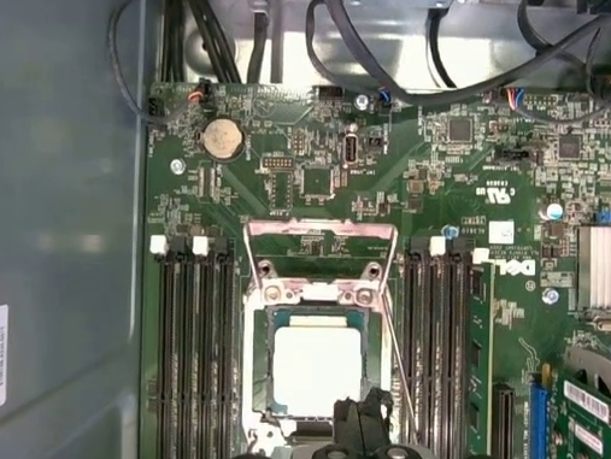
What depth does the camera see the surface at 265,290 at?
244mm
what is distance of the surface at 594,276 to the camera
233mm
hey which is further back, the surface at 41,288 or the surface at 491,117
the surface at 491,117
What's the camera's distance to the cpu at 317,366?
239mm
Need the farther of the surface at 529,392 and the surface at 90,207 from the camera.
the surface at 529,392
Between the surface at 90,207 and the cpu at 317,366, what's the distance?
128mm
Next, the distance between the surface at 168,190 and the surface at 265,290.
73mm
